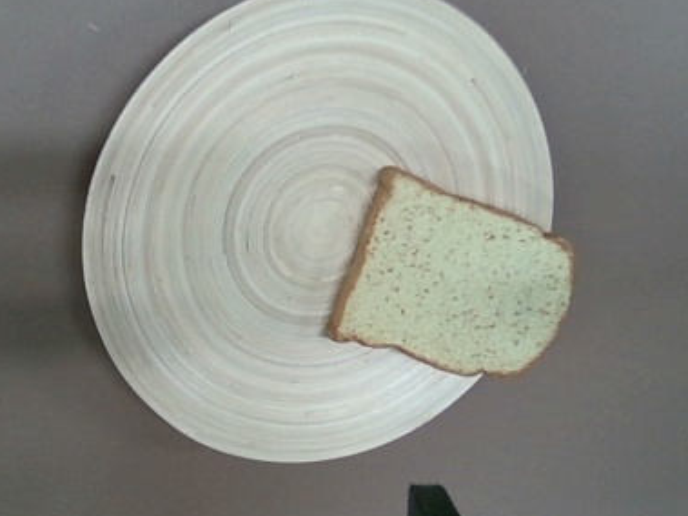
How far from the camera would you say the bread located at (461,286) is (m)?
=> I'd estimate 0.447 m.
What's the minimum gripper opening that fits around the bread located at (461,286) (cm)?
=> The bread located at (461,286): about 14.0 cm.
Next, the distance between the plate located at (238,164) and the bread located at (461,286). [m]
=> My estimate is 0.162 m.
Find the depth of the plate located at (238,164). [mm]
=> It's 419 mm away.
